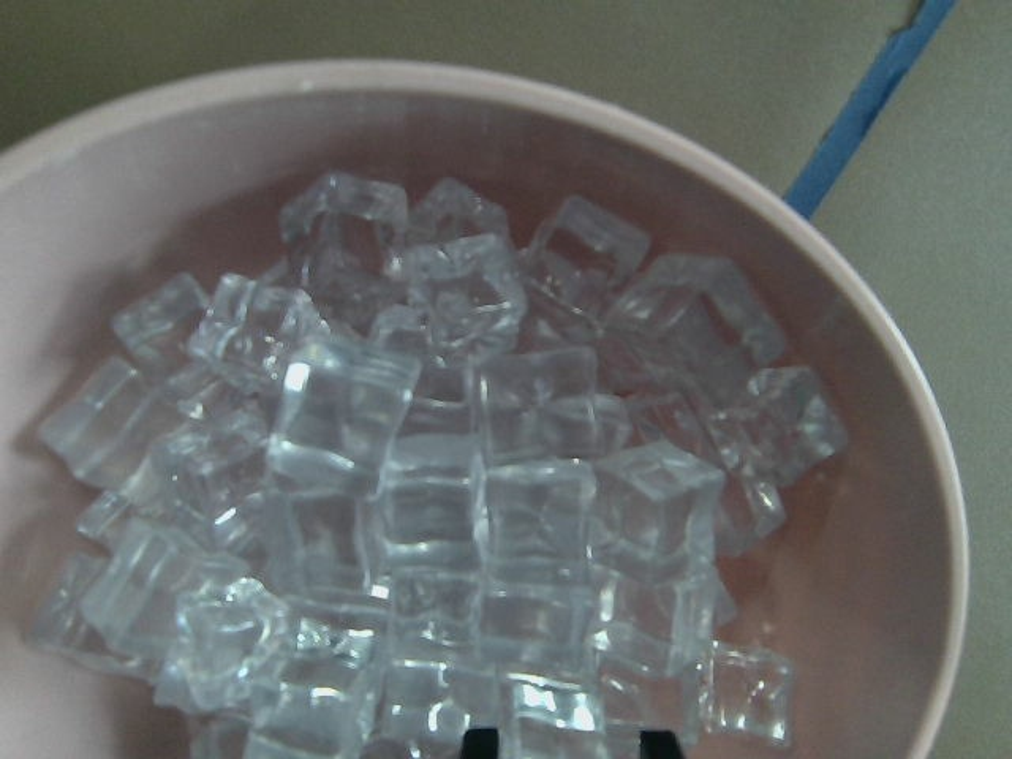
nearer item, the pink bowl at (166, 181) vs the ice at (345, 396): the pink bowl
width (the ice at (345, 396)): 23 mm
